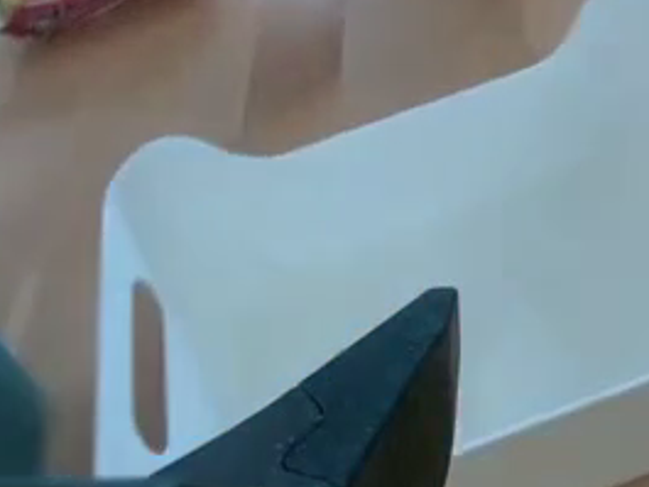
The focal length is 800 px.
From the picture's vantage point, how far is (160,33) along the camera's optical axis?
460mm

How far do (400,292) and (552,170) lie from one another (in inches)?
3.15

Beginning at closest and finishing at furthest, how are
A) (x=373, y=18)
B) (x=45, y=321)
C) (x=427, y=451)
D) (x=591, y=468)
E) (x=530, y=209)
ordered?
(x=427, y=451)
(x=591, y=468)
(x=530, y=209)
(x=45, y=321)
(x=373, y=18)

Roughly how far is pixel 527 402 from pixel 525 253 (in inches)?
2.39

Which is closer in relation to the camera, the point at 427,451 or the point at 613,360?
the point at 427,451

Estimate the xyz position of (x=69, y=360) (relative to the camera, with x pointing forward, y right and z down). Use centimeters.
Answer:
(34.6, -9.6, 4.5)

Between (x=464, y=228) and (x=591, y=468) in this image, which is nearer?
(x=591, y=468)

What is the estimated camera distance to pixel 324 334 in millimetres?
309

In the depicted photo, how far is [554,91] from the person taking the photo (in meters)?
0.29

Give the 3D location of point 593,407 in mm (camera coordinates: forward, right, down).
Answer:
(177, 62, 38)

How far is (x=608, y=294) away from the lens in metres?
0.28

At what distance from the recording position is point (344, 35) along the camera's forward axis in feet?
1.34

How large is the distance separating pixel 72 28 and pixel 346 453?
467 mm

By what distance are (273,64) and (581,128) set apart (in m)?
0.17

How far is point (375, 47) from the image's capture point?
0.40 metres

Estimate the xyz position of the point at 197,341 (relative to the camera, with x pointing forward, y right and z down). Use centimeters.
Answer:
(32.3, -4.6, 3.7)

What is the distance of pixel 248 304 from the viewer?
329 millimetres

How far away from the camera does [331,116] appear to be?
0.38 m

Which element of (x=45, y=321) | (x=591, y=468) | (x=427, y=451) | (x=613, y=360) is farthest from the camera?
(x=45, y=321)

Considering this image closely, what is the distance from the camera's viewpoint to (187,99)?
1.373 feet

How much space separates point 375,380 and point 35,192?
363 millimetres

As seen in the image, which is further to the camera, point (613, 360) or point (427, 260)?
point (427, 260)

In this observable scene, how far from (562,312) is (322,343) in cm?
9.0
